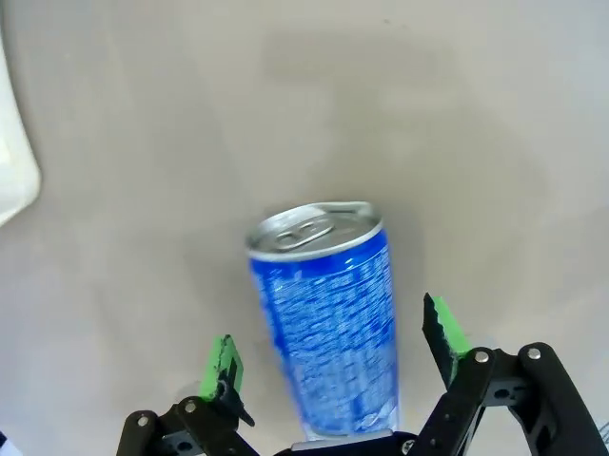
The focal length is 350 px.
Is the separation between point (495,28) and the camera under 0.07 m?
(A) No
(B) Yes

(A) No

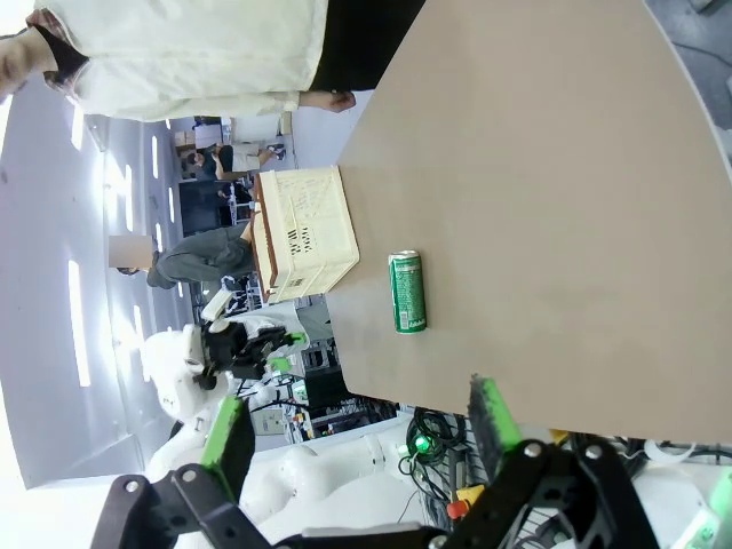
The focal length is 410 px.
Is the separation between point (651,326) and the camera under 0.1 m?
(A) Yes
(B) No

(B) No

